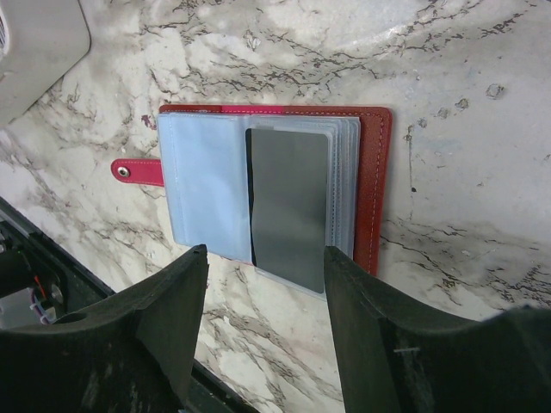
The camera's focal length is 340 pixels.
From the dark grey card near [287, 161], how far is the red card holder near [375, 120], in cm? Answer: About 4.7 cm, straight-line.
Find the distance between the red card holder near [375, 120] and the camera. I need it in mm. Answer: Looks like 153 mm.
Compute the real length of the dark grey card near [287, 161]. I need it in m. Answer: Best guess, 0.084 m.
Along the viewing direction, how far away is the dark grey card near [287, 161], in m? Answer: About 0.173 m from the camera.
